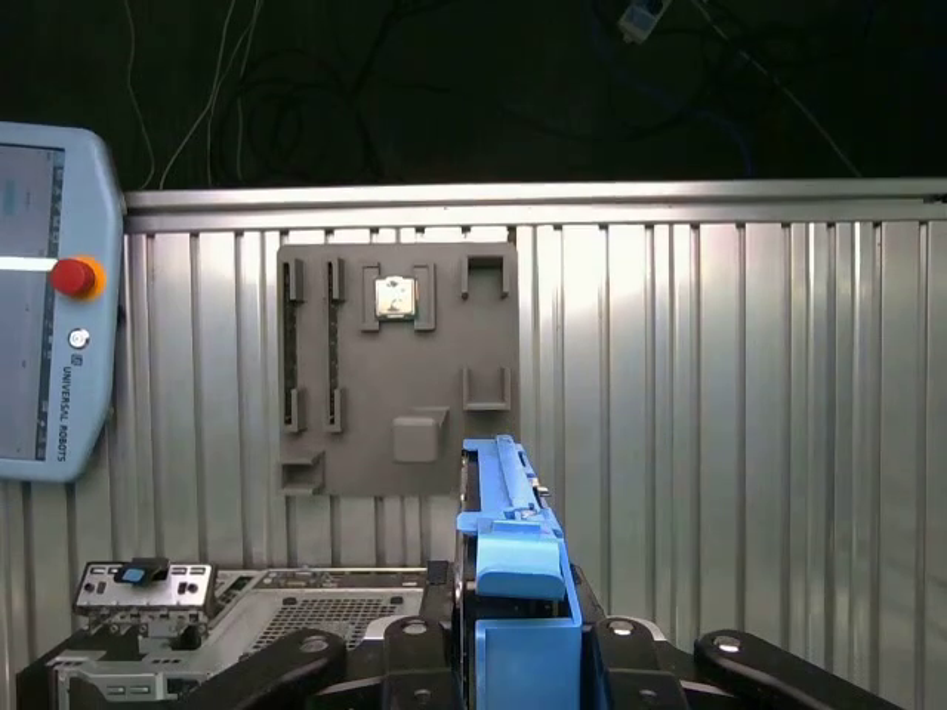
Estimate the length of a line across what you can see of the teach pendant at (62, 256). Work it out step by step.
Actual size ≈ 29.2 cm
Edges: (62, 127), (62, 481)
Size in the image = 481 - 127 = 354 px
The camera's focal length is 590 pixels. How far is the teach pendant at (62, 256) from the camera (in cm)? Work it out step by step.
Depth = focal length × actual size / size in the image = 590 × 29.2 / 354 = 48.7 cm
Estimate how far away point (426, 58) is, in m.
1.312
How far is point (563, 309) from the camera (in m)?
0.509
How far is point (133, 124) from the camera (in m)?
1.331
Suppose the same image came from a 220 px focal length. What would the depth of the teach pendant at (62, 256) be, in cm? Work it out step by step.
Depth = focal length × actual size / size in the image = 220 × 29.2 / 354 = 18.1 cm
